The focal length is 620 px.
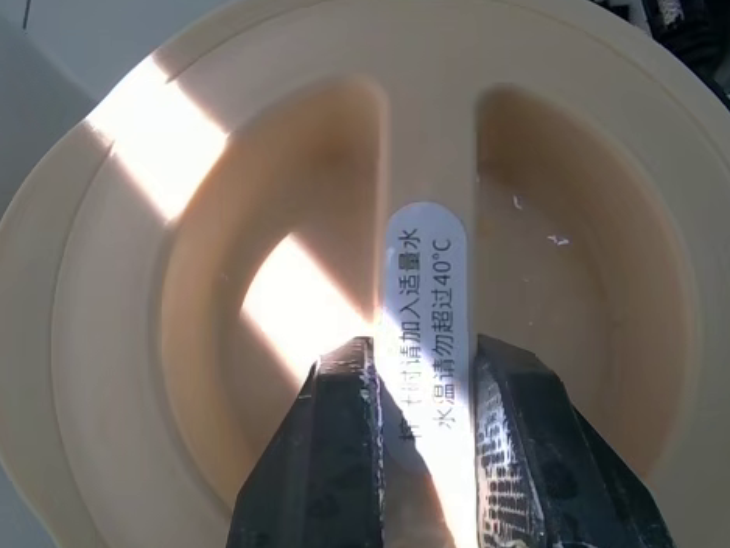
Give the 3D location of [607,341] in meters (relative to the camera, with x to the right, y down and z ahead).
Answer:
(0.046, 0.013, 0.117)

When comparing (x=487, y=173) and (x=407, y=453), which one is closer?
(x=407, y=453)

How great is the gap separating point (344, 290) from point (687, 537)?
2.81 inches

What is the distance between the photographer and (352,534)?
5.9cm

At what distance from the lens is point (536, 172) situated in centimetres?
12.1

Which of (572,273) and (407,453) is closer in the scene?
(407,453)

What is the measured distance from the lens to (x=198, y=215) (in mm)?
109

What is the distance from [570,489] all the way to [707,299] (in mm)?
56

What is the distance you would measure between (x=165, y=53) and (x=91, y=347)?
55 millimetres

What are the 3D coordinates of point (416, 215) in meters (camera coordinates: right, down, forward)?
(0.008, -0.009, 0.100)

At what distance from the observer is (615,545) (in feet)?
0.19

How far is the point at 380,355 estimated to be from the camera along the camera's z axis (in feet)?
0.30

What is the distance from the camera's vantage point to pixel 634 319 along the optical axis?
0.11 metres

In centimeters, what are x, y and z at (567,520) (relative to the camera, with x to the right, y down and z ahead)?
(2.0, 2.5, 6.0)

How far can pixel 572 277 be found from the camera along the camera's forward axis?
0.397 feet

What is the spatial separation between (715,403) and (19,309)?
117 millimetres

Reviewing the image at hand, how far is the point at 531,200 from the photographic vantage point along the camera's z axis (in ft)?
0.41

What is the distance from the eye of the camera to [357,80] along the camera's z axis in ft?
0.36

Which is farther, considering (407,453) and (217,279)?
(217,279)

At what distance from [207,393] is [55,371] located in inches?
0.99

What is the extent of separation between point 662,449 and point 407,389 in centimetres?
4.4
